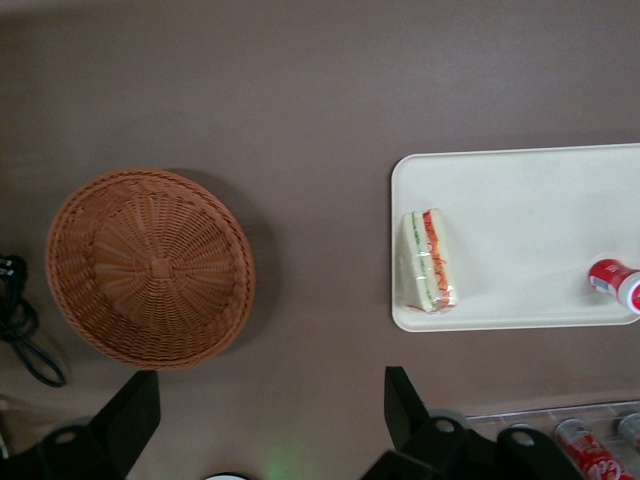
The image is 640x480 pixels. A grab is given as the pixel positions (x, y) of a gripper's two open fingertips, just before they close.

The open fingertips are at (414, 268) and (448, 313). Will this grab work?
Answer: No

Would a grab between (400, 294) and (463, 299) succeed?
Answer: Yes

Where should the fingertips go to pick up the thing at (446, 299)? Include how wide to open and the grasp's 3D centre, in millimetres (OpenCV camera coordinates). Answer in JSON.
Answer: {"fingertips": [[401, 285], [461, 296]], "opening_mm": 81, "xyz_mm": [144, 61, 512]}

